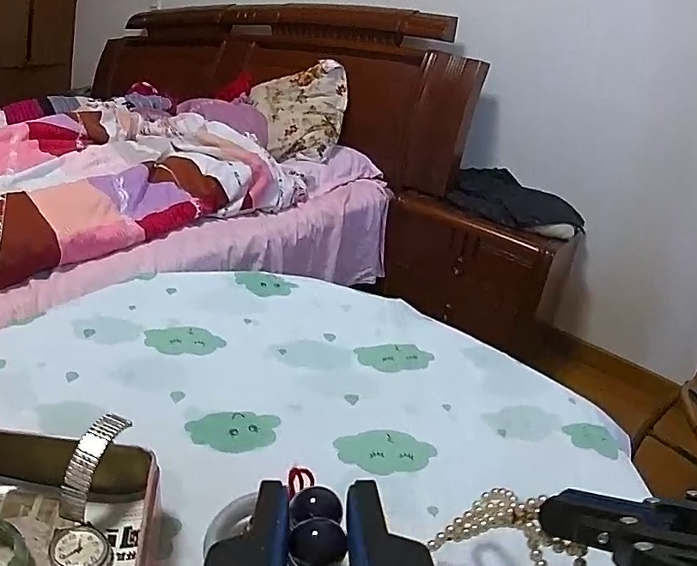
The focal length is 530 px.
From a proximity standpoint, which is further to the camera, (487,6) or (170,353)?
(487,6)

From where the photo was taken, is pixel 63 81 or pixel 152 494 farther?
pixel 63 81

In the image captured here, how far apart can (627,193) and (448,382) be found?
4.778 feet

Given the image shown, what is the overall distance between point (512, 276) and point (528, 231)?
6.22 inches

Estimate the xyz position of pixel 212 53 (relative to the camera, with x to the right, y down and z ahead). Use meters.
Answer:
(-0.568, -1.020, 2.105)

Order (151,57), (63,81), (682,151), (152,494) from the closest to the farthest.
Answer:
(152,494) → (682,151) → (151,57) → (63,81)

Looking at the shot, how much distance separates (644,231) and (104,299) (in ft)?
5.41

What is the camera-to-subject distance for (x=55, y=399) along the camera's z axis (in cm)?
34.6

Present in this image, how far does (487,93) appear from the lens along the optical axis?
173.7cm

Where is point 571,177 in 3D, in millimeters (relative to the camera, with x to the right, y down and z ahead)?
(752, -376, 1661)

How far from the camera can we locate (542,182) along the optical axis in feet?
5.66

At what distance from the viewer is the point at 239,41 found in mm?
2048

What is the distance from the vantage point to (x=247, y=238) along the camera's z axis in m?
1.19

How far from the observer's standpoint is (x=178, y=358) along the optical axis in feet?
1.37

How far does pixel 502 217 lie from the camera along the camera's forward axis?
1532 millimetres

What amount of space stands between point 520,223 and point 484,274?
0.629ft

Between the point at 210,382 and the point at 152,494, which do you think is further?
the point at 210,382

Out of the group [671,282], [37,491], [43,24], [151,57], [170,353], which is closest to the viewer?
[37,491]

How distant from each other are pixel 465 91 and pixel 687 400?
3.768ft

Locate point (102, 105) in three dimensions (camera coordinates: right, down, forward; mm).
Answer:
(-851, -659, 1665)

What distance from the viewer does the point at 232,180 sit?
126.1 cm

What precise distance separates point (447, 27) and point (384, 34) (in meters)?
0.24

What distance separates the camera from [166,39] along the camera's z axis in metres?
2.30
